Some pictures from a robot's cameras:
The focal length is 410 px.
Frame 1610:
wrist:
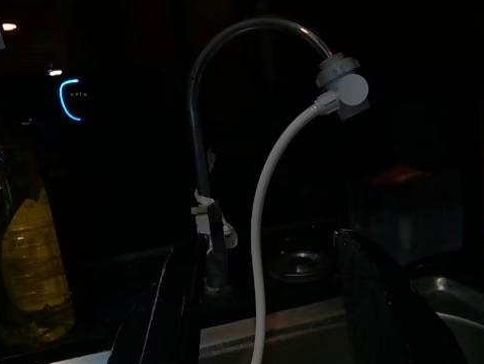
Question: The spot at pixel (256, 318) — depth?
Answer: About 427 millimeters

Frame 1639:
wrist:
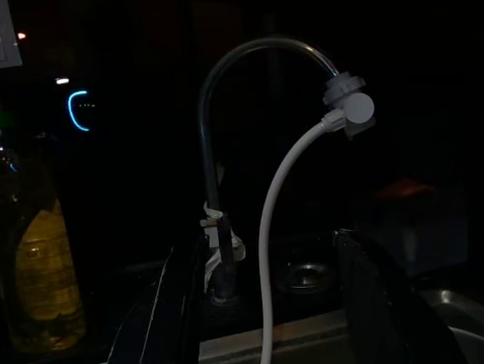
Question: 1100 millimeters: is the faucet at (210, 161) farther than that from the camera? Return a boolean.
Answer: False

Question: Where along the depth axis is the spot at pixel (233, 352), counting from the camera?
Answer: About 437 millimeters

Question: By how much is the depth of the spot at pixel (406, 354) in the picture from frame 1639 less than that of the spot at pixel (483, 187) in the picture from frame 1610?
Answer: 387 millimeters

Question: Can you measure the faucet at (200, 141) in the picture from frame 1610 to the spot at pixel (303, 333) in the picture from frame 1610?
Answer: About 234 millimeters

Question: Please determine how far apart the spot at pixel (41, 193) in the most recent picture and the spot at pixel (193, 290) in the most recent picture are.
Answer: About 401 millimeters

